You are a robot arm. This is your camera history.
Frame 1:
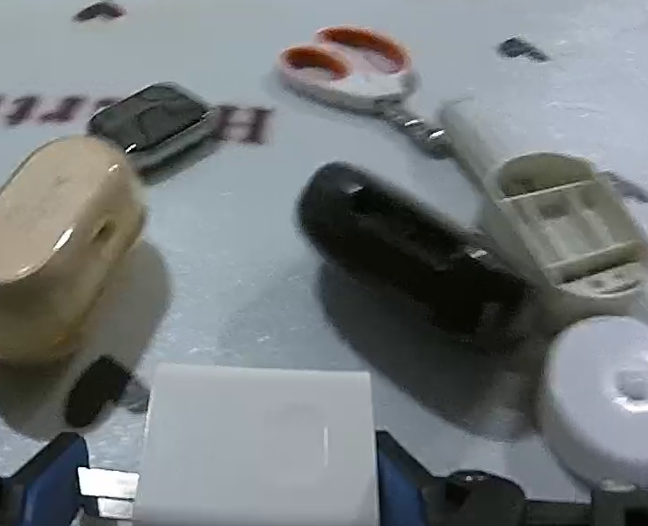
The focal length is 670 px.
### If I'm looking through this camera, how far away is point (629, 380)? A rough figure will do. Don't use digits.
eighteen centimetres

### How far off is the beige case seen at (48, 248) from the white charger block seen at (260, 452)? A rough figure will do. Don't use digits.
eight centimetres

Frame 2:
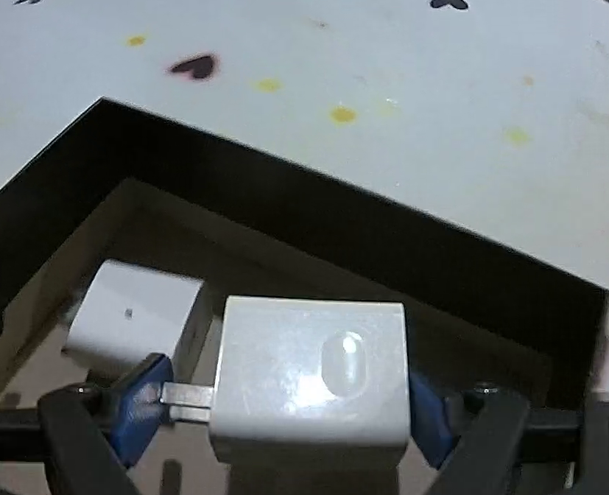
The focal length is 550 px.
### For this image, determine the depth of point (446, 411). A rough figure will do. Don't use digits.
ten centimetres

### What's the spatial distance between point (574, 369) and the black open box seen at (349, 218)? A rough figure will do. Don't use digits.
nine centimetres

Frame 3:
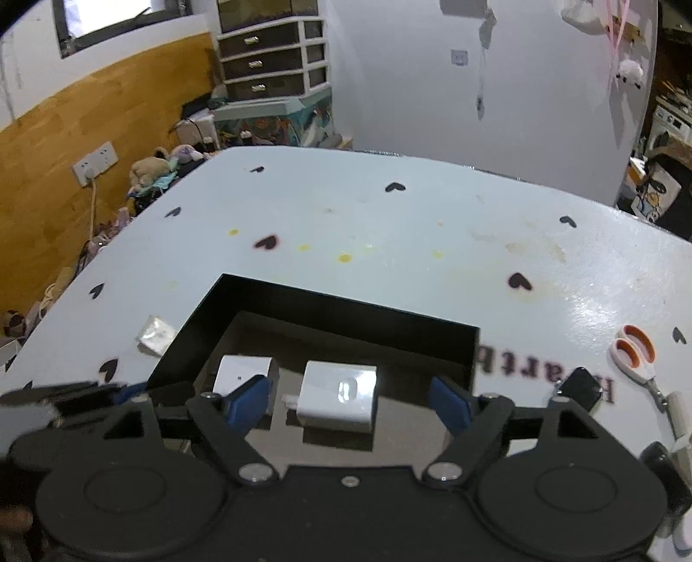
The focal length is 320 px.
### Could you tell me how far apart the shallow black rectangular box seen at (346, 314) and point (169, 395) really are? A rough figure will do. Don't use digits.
fourteen centimetres

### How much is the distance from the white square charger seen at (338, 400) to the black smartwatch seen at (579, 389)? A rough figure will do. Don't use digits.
twenty centimetres

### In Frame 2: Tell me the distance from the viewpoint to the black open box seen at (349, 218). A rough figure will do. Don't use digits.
eighteen centimetres

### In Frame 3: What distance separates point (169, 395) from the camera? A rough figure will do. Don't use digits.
nineteen centimetres

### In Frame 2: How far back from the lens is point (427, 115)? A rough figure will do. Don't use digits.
thirty centimetres

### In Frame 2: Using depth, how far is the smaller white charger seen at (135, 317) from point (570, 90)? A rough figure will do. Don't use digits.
twenty-nine centimetres

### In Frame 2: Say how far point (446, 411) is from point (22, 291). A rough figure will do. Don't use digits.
seventeen centimetres

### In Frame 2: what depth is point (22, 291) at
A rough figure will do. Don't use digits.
twenty centimetres

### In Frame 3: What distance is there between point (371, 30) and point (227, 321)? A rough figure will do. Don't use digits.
one hundred eleven centimetres

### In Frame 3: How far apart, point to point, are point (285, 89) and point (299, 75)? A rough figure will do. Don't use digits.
seven centimetres

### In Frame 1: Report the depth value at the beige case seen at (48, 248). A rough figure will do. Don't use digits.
seventeen centimetres

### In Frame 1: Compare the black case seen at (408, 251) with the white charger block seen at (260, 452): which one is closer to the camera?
the white charger block

